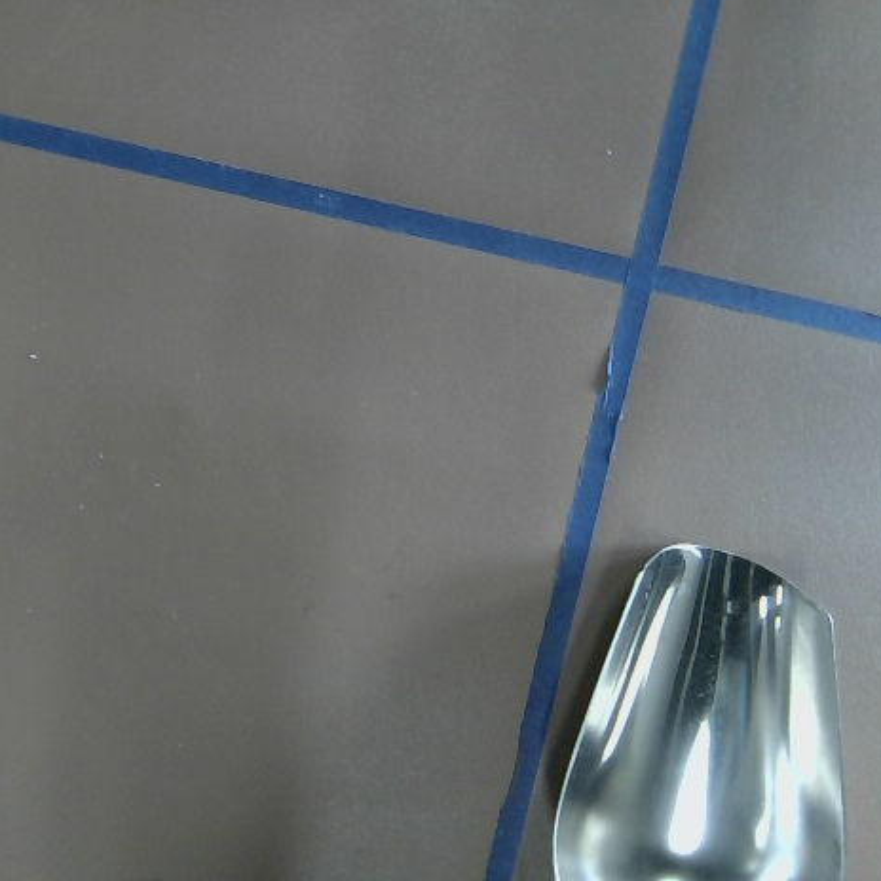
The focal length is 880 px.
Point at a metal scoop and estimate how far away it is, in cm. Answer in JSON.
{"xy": [705, 771], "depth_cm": 31.6}
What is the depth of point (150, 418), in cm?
32.7
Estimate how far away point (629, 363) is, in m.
0.325
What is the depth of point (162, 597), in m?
0.327
